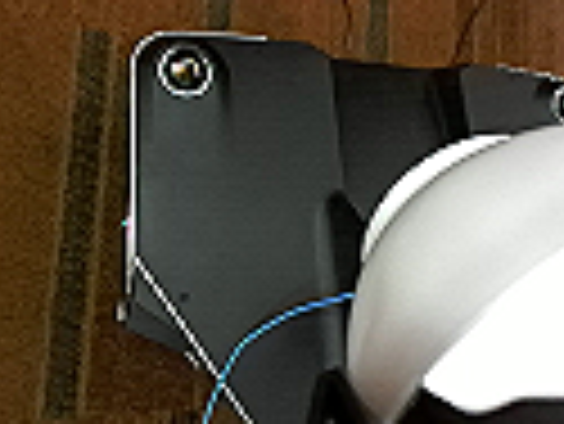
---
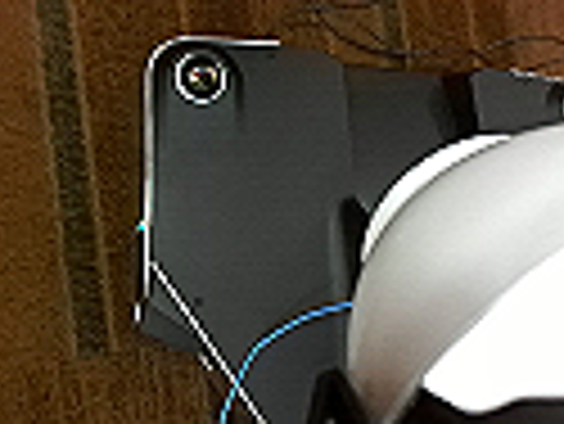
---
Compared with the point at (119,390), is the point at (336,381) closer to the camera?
Yes.
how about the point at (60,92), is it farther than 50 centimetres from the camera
Yes.
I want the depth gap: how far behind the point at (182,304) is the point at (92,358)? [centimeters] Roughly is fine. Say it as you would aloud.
Twenty-eight centimetres.
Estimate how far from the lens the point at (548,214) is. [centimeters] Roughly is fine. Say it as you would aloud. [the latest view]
Ten centimetres.
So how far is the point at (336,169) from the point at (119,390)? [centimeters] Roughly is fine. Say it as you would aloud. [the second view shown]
Fifty-two centimetres.
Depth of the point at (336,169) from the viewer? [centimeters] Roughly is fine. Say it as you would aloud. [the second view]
Forty-eight centimetres.
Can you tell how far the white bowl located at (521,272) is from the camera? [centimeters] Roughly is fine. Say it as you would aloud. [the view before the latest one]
Nine centimetres.
